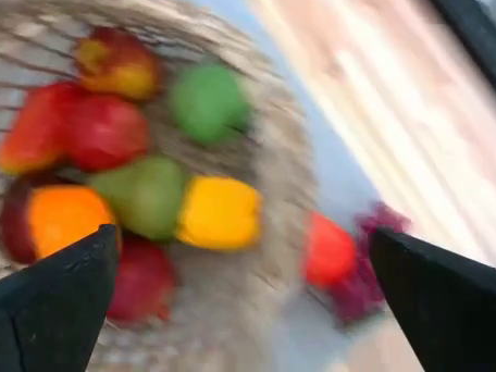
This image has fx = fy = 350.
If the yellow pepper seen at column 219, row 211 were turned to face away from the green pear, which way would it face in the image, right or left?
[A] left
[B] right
[B]
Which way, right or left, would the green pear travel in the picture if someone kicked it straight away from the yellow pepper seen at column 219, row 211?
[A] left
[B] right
[A]
